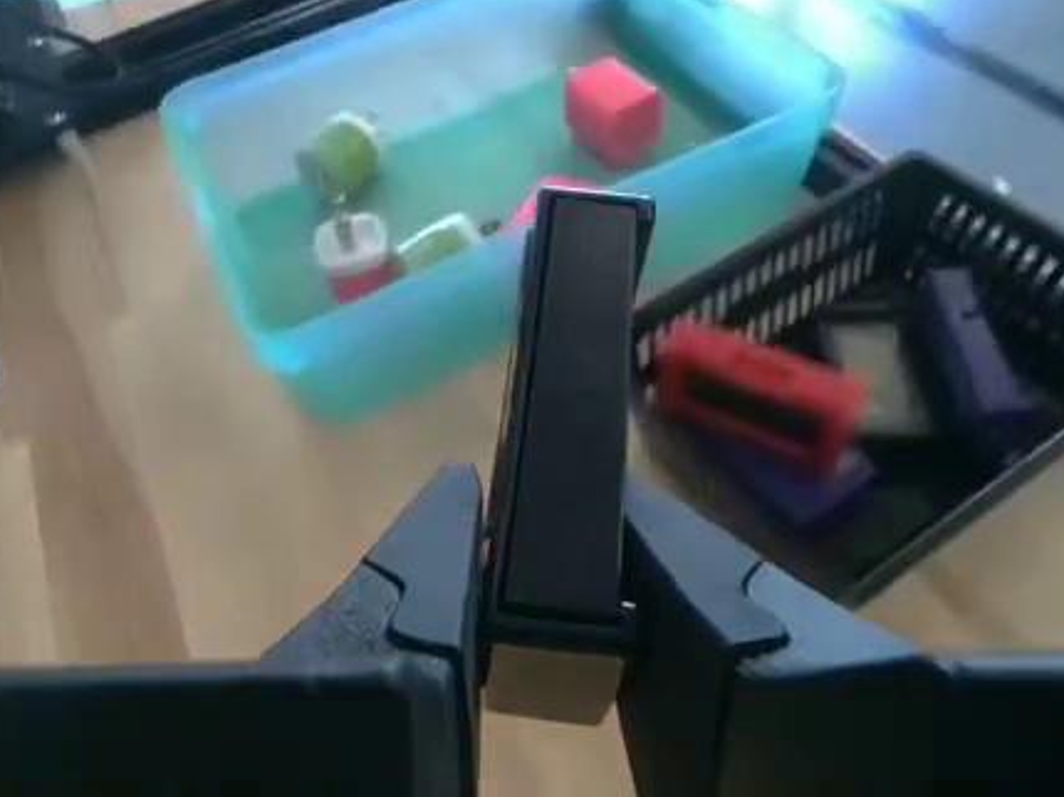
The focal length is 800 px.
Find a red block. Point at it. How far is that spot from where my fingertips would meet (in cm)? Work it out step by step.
Where the fingertips would meet: pixel (550, 492), depth ≈ 10.9 cm
Red block: pixel (614, 102), depth ≈ 37.7 cm
Forward = object depth − fingertip depth = 37.7 − 10.9 = 26.8 cm
Right of the fingertips ≈ 5.7 cm
Down from the fingertips ≈ -13.8 cm
Total distance = √(forward² + right² + down²) = √(26.8² + 5.7² + (-13.8)²) = 30.7 cm
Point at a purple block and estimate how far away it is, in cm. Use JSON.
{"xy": [993, 404], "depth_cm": 24.7}
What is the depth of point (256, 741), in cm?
3.6
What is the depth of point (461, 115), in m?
0.445
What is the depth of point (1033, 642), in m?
0.238
